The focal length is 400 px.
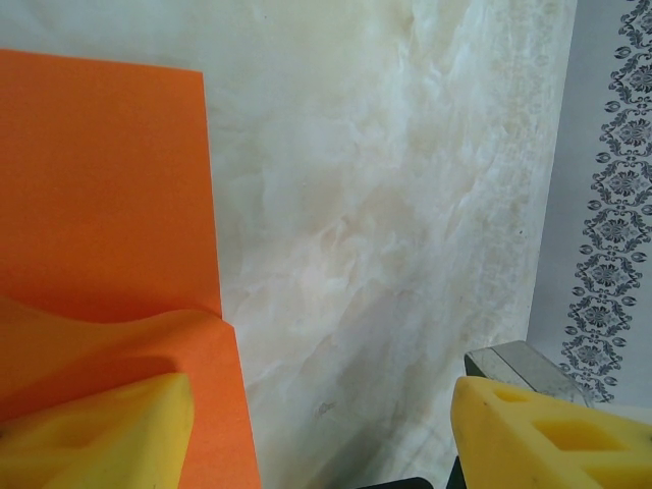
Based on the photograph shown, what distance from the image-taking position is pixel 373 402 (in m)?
0.190

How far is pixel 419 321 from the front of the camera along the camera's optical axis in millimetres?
217

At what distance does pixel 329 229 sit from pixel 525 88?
0.261m

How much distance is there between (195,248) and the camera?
9.0cm

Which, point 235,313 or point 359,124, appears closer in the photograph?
point 235,313

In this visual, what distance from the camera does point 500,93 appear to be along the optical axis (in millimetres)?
262

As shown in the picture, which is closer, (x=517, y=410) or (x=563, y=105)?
(x=517, y=410)

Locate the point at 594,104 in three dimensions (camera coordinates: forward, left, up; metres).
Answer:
(0.472, -0.327, 0.171)

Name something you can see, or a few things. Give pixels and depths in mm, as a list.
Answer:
- paper plane [102, 204]: 73 mm

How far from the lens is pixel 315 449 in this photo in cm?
15.5

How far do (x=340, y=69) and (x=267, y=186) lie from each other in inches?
1.89

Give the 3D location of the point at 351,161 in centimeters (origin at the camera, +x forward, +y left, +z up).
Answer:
(14.1, -1.1, 3.0)

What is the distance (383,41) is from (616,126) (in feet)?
1.546

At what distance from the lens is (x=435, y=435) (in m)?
0.278

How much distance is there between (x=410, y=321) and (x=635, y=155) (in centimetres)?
44.9

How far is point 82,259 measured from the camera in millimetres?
72

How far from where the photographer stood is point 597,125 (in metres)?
0.477

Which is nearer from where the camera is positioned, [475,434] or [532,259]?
[475,434]
